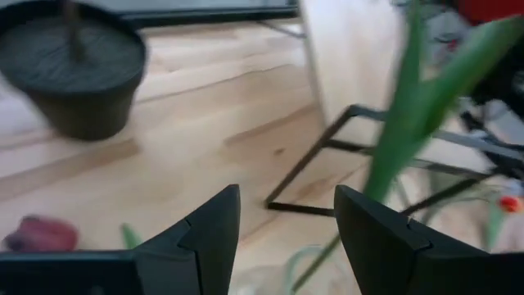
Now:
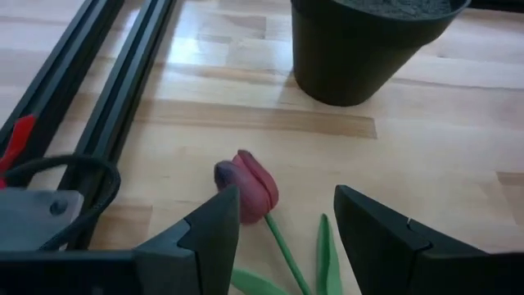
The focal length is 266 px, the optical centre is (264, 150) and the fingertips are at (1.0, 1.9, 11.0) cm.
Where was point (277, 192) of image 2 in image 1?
[76, 231]
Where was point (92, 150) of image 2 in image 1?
out of view
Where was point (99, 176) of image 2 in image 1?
out of view
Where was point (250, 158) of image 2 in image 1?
[36, 221]
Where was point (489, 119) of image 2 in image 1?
[215, 106]
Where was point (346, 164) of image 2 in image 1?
[126, 181]
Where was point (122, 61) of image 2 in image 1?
out of view
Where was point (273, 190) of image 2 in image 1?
[70, 232]
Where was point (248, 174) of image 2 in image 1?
[38, 233]
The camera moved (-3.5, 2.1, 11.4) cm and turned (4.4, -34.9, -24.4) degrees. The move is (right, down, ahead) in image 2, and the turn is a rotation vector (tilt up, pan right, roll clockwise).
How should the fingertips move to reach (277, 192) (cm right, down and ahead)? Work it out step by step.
In image 1: (76, 231)
Lens distortion: small
Without the rotation = (76, 231) rotated by (-4.4, 34.9, 24.4) degrees = (241, 196)
Disparity in x = 241 − 277 = -36 px
Pixels from centre = 241 − 264 = -23 px
Depth = (focal length × move right − pixels from centre × move ahead) ÷ disparity = (266 × (-3.5) − (-23) × 11.4) ÷ (-36) = (-931 − (-262.2)) ÷ (-36) = -668.8 ÷ (-36) = 18.6 cm
Right of the camera = (x − centre x) × depth ÷ focal length = (277 − 264) × 18.6 ÷ 266 = 0.9 cm
Down from the camera = (y − centre y) × depth ÷ focal length = (192 − 150) × 18.6 ÷ 266 = 2.9 cm
From the fingertips = (right, down, depth) − fingertips = (0.9, 2.9, 18.6) − (1.0, 1.9, 11.0) = (-0.1, 1.0, 7.6) cm
Is that point where the fingertips would close? no
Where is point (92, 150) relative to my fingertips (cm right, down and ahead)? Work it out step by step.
In image 1: out of view, so can't triangulate
Depth ≈ 19.4 cm
Right of the camera = (x − centre x) × depth ÷ focal length = (92 − 264) × 19.4 ÷ 266 = -12.5 cm
Down from the camera = (y − centre y) × depth ÷ focal length = (150 − 150) × 19.4 ÷ 266 = 0.0 cm
From the fingertips = (right, down, depth) − fingertips = (-12.5, 0.0, 19.4) − (1.0, 1.9, 11.0) = (-13.5, -1.9, 8.4) cm
Is that point where the fingertips would close? no
